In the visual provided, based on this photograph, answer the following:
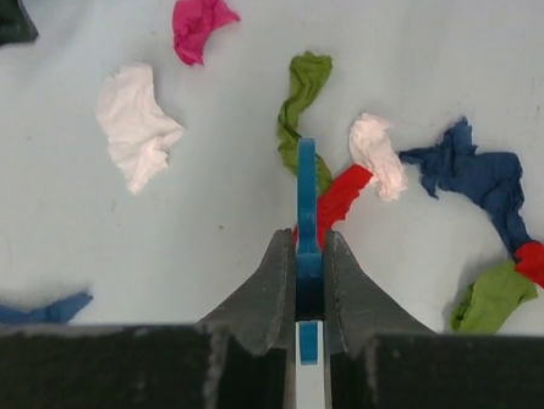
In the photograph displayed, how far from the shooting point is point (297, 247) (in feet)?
0.408

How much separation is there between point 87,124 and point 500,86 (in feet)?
1.315

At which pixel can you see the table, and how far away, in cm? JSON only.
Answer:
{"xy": [470, 14], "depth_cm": 44.9}

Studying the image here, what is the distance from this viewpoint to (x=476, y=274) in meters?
0.393

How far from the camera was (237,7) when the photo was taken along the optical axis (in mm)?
490

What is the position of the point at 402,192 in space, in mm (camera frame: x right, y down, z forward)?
(116, -11, 418)

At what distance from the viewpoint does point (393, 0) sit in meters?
0.466

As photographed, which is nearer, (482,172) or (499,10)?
(482,172)

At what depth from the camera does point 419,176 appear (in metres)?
0.418

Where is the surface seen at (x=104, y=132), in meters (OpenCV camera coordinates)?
(-0.163, -0.071, 0.478)

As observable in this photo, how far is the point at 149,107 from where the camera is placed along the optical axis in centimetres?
45.9

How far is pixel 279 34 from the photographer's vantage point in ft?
1.559

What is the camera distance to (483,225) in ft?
1.315

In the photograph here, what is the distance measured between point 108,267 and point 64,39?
24.8cm

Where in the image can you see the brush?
[307, 191]

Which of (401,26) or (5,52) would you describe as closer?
(401,26)

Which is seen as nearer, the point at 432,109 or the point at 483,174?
the point at 483,174

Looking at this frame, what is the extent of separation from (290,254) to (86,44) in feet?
1.540

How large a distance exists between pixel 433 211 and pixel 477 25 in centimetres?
19.4
